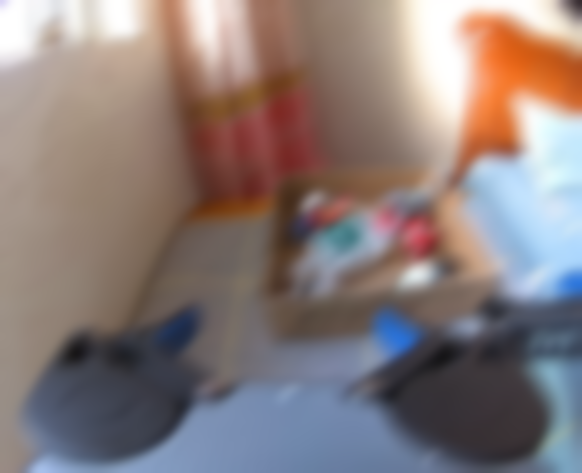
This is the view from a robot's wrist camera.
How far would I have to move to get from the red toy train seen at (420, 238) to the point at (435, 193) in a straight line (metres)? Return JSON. {"answer_m": 0.11}
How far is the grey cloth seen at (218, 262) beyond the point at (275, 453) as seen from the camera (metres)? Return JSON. {"answer_m": 0.35}
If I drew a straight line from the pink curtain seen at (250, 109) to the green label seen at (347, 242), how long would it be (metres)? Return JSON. {"answer_m": 0.34}
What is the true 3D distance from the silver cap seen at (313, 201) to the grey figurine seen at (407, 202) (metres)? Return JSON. {"answer_m": 0.14}
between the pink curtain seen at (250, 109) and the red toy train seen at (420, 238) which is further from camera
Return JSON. {"answer": "pink curtain"}
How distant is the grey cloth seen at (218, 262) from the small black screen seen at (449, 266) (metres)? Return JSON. {"answer_m": 0.31}
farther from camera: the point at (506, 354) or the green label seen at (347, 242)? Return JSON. {"answer": "green label seen at (347, 242)"}
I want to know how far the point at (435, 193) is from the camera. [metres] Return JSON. {"answer_m": 0.38}
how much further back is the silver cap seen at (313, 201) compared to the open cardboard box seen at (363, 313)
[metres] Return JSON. {"answer_m": 0.14}
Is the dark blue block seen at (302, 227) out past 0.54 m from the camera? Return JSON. {"answer": false}
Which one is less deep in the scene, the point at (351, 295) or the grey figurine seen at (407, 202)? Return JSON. {"answer": "point at (351, 295)"}
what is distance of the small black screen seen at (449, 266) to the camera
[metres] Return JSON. {"answer_m": 0.29}
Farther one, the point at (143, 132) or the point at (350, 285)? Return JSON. {"answer": "point at (143, 132)"}
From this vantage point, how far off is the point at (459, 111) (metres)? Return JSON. {"answer_m": 0.91}
